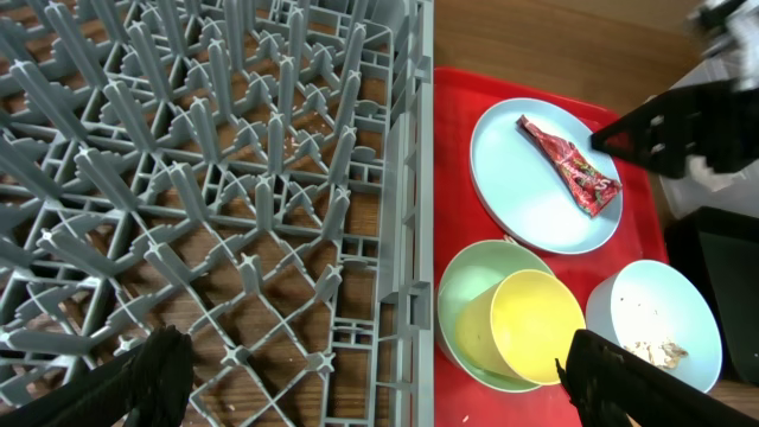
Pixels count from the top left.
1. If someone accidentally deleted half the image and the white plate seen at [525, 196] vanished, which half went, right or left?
right
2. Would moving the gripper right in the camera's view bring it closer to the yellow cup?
yes
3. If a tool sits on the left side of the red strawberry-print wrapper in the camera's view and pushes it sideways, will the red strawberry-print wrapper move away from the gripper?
yes
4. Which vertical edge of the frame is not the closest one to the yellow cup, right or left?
left
